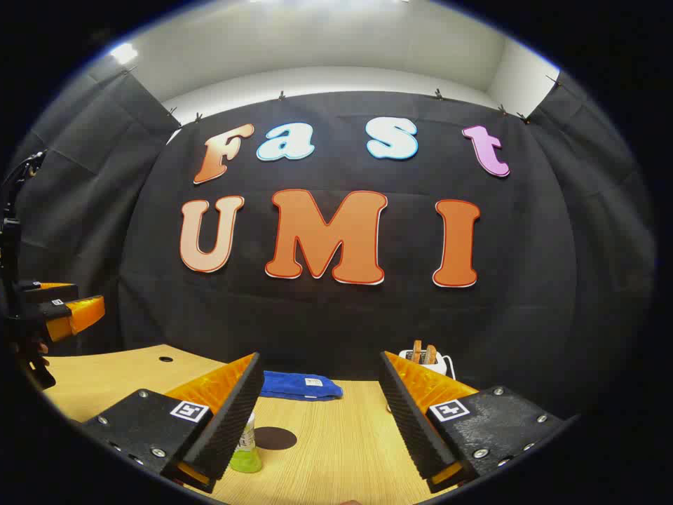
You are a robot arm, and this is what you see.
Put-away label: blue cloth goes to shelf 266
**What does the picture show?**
A gripper's open jaws point over a wooden table holding a few items, with large colorful letters on a black curtain behind it.

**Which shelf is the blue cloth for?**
The blue cloth goes to shelf 266.

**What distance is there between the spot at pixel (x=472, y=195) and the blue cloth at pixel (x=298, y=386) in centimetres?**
It's about 83.6 centimeters.

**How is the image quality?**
The scene is well lit and fairly clear, with strong fisheye distortion and dark corners.

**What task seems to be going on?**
The open gripper seems to be positioned for handling items on the table, but the exact task isn't clear.

